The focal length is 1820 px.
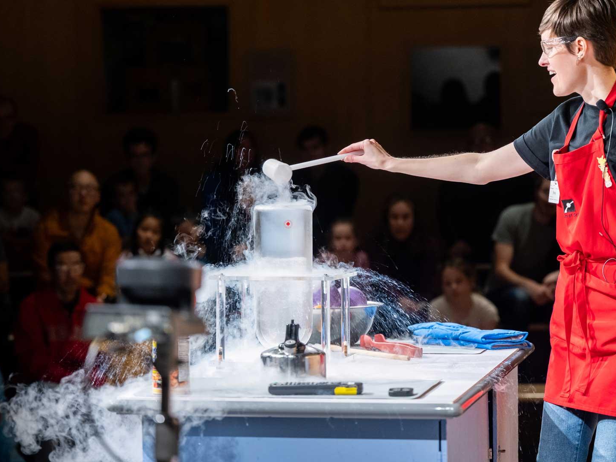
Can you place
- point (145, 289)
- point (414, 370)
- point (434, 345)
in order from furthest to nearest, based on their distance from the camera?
point (434, 345) > point (414, 370) > point (145, 289)

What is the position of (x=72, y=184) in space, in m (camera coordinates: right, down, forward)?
(-1.23, -0.24, 9.55)

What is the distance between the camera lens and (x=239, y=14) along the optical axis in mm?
13104

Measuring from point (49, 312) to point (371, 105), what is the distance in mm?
5844

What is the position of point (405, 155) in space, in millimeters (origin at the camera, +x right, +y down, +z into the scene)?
(705, -547, 13207)

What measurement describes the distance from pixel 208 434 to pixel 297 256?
847 millimetres

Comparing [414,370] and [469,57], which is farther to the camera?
[469,57]

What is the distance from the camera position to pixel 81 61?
1324 cm

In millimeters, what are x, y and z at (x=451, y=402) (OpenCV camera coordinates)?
(254, 302, 3212)

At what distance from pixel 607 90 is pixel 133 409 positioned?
3.82ft

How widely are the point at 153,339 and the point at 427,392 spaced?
98cm

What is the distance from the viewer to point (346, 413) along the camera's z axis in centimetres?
324

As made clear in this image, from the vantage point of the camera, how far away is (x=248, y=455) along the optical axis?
340 cm

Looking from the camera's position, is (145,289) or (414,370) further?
(414,370)

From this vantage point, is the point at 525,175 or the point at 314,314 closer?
the point at 314,314

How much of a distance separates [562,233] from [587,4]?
49cm

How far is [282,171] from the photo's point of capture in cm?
422

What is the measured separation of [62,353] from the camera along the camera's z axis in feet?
23.9

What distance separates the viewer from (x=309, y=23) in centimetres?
1303

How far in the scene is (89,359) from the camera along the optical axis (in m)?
6.42

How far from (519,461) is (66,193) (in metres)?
5.50

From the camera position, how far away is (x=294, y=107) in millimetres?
13196

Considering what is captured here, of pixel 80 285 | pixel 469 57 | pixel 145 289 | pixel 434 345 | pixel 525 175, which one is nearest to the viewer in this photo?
pixel 145 289
